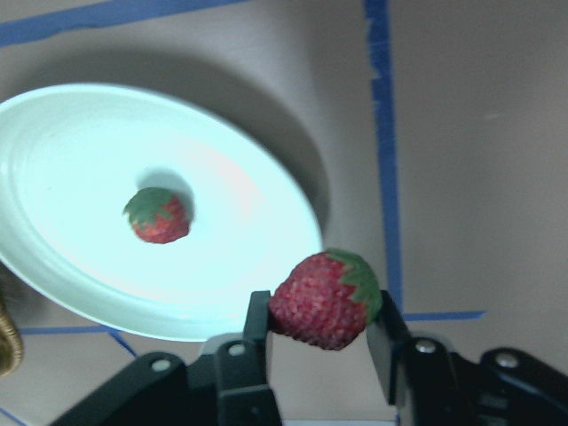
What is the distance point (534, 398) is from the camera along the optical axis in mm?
90

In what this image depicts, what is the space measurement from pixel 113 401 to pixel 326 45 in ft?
0.499

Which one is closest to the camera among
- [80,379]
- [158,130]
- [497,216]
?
[158,130]

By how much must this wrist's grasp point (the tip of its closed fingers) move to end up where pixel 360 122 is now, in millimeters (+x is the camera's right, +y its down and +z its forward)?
(22, -82, 41)

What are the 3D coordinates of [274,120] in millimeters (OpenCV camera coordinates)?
(-8, -45, 203)

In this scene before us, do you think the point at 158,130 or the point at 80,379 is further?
the point at 80,379

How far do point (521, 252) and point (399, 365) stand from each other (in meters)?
0.184

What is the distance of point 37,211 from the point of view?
245mm

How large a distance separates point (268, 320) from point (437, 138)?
128 millimetres

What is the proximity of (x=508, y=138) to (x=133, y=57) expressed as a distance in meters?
0.180

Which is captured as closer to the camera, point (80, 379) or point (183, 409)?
point (183, 409)

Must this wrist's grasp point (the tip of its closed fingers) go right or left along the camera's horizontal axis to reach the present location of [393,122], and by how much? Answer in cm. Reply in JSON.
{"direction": "right", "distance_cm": 3.8}

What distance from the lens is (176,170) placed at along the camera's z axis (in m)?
0.221

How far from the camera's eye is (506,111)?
19.1 centimetres

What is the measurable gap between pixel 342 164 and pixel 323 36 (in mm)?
66

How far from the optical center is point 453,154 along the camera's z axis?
20.9 cm

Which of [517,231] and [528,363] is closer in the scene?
[528,363]

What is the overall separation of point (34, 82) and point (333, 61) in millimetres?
142

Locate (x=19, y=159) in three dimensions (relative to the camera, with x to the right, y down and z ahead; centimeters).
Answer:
(-14.1, -2.7, 21.6)

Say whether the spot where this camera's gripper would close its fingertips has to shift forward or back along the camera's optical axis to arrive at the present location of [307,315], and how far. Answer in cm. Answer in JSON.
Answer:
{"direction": "back", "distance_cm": 3.1}

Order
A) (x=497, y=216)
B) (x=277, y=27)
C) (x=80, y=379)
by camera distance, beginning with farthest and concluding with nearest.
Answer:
(x=80, y=379), (x=497, y=216), (x=277, y=27)

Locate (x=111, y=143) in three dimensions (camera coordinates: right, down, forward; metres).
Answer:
(-0.091, -0.035, 0.210)

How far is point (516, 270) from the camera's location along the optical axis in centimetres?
26.3

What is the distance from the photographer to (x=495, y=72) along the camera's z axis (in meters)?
0.180

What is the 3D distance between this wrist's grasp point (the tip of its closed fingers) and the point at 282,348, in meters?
0.206

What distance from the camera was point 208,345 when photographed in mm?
118

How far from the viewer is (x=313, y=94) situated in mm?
192
